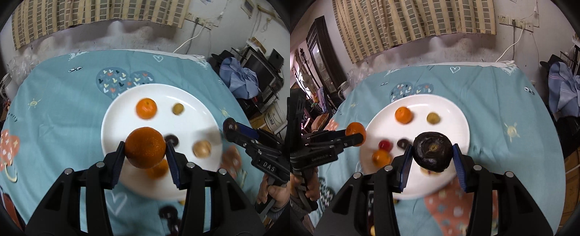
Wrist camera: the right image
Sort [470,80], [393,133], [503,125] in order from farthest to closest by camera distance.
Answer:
[470,80], [393,133], [503,125]

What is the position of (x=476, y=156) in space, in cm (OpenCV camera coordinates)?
(8.0, 7.0, 18.9)

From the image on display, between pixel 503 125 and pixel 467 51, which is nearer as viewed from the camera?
pixel 503 125

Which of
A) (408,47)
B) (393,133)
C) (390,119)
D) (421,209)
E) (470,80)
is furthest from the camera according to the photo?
(408,47)

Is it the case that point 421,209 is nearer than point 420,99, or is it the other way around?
point 421,209

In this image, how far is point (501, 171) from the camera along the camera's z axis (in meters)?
0.16

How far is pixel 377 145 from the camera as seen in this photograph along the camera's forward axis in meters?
0.25

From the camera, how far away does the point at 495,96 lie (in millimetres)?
272

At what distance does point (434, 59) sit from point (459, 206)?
1.04m

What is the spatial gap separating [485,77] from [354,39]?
1.20 m

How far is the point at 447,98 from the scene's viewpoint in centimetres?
30.9

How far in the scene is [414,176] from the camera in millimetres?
192

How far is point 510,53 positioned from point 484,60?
258 millimetres

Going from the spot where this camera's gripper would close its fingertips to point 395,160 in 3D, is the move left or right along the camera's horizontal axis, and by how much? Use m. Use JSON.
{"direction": "left", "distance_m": 0.034}

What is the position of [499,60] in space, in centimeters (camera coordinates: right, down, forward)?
(56.1, -49.9, 73.6)

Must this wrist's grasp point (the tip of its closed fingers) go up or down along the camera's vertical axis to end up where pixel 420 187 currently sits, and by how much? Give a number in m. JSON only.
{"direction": "down", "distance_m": 0.083}

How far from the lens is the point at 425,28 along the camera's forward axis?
25.81 inches

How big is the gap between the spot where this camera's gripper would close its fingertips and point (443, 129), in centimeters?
12.1

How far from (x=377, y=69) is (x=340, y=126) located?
967 mm

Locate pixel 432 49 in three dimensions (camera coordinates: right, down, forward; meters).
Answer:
(-0.012, -0.599, 0.842)

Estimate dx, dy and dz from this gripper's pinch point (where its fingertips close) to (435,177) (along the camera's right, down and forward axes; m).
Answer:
(0.002, 0.067, 0.047)

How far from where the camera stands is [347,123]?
0.35 m

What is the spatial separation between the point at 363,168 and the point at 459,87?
1.117ft

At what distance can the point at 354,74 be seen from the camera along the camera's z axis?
928 mm

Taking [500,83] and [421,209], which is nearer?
[421,209]

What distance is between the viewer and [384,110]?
11.78 inches

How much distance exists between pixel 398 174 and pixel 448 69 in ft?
1.46
